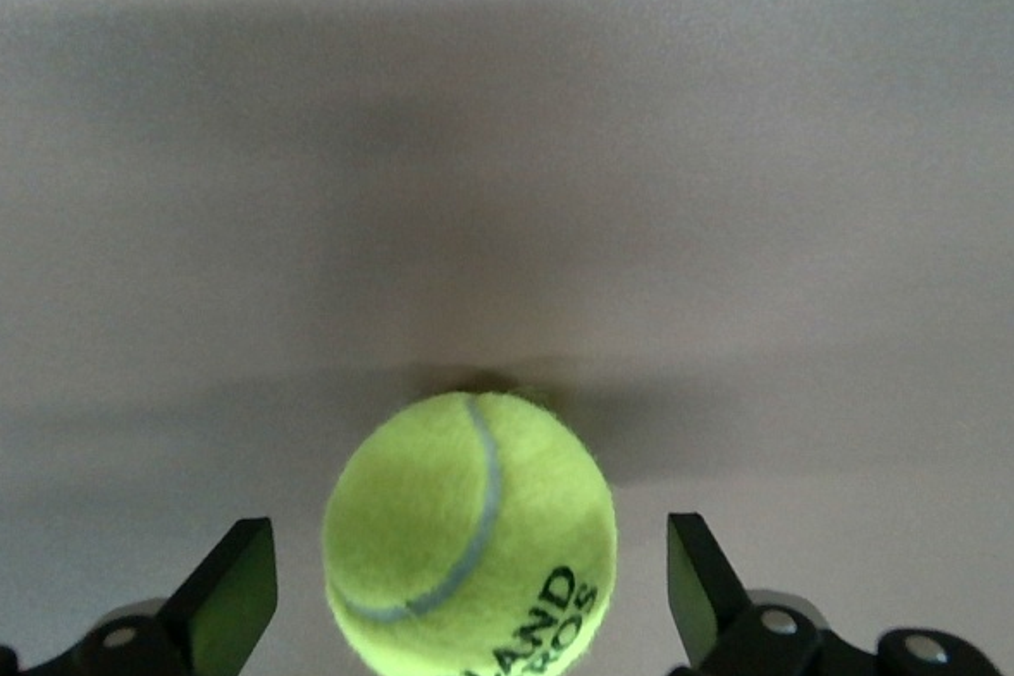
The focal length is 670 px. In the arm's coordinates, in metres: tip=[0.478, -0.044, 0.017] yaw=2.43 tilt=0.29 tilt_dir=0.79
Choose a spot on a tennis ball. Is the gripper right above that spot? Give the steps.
Tennis ball: pixel (470, 539)
Where the gripper would land: (471, 527)
Offset right in the image ≈ 0.003 m
Offset up in the image ≈ 0.025 m
Image right, in the arm's axes = (cos(yaw), sin(yaw)) = (cos(2.43), sin(2.43)) = (-0.757, 0.653)
Image up, in the arm's axes = (-sin(yaw), cos(yaw)) = (-0.653, -0.757)
Move = offset right × image right + offset up × image up = 0.003 × (-0.757, 0.653) + 0.025 × (-0.653, -0.757) = (-0.019, -0.017) m
New position = tip + move = (0.478, -0.044) + (-0.019, -0.017) = (0.459, -0.061) m
Length of the move = √((-0.019)² + (-0.017)²) = 0.025 m
Lined up (within 0.02 m)? 0.025 ≥ 0.02, so no
